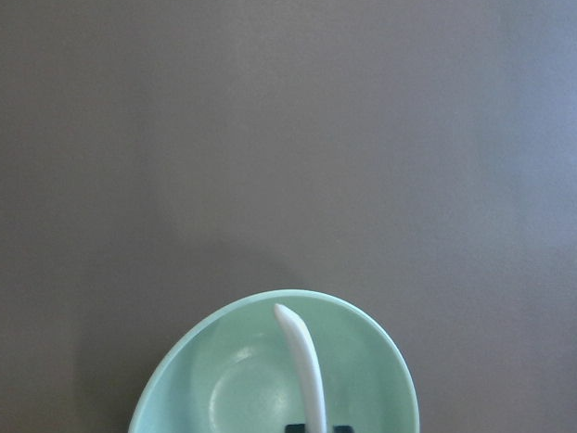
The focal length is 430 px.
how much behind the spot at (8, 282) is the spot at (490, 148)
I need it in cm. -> The spot at (490, 148) is farther by 10.1cm.
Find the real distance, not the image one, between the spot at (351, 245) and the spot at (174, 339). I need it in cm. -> That's roughly 11.7cm.
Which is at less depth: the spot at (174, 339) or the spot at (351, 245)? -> The spot at (174, 339) is closest.
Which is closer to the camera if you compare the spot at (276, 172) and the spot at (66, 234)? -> The spot at (66, 234), it seems.
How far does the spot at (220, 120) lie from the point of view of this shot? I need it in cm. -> 25.0cm, roughly.
